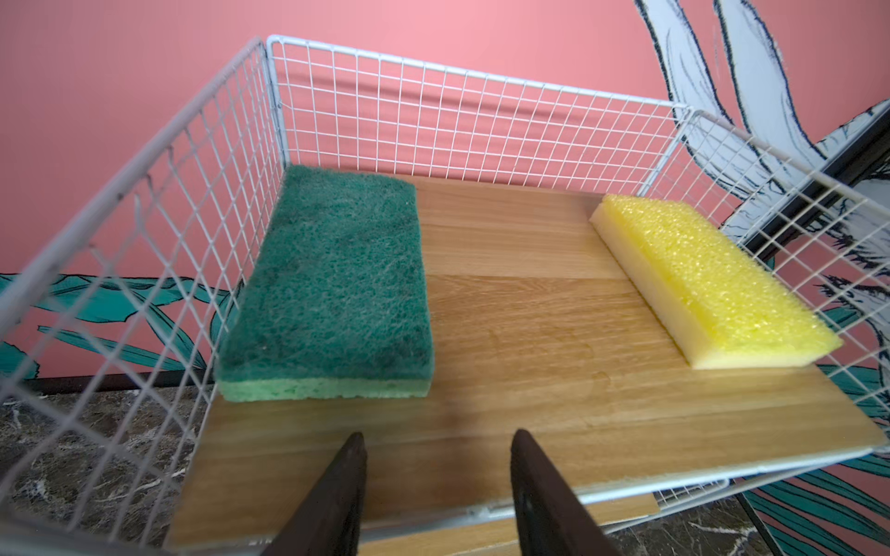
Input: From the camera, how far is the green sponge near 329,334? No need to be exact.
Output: 11 cm.
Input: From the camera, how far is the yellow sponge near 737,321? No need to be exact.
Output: 15 cm.
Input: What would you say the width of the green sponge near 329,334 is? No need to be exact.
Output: 7 cm.
